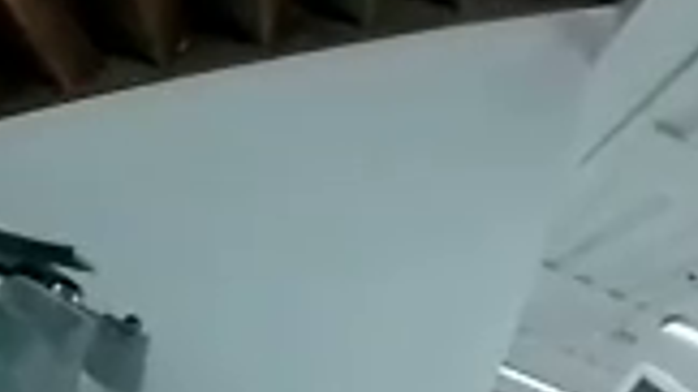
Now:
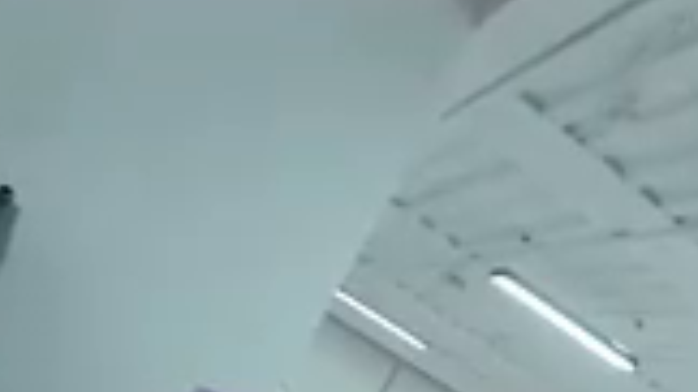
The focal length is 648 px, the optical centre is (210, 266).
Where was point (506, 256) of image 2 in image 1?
[675, 300]
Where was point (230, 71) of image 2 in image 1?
[345, 161]
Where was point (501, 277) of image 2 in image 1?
[674, 324]
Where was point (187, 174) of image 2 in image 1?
[318, 274]
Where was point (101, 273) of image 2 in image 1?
[243, 390]
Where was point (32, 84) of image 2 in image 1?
[148, 207]
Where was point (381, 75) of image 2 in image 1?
[503, 135]
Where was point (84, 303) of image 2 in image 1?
out of view
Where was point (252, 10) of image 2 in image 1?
[356, 95]
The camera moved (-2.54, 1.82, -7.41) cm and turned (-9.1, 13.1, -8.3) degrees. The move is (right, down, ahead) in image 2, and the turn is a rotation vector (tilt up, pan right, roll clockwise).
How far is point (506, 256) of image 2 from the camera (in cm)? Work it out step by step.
Same point in image 1: (675, 300)
Lens distortion: too large to triangulate
Depth ≈ 399.0 cm
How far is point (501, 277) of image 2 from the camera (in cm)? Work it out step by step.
Same point in image 1: (674, 324)
Lens distortion: too large to triangulate
Depth ≈ 398.8 cm
